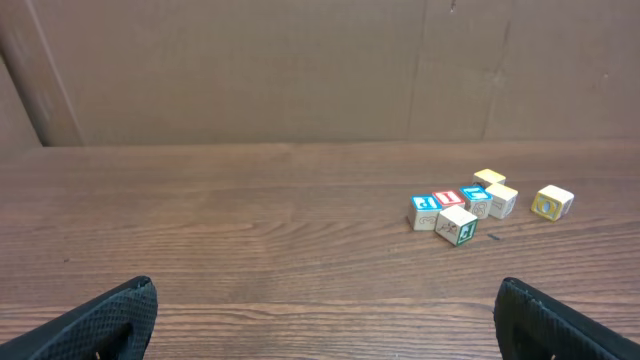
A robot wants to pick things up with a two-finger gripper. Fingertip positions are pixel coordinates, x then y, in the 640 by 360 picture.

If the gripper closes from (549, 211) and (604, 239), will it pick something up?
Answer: No

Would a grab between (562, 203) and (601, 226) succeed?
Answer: No

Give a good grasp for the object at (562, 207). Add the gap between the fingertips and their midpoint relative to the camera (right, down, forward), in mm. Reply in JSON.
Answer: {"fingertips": [[526, 198], [579, 215]], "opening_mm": 59, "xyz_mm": [296, 33, 413]}

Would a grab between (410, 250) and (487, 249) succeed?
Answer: No

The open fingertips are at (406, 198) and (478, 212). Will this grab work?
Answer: No

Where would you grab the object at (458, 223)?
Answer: [[401, 215], [480, 233]]

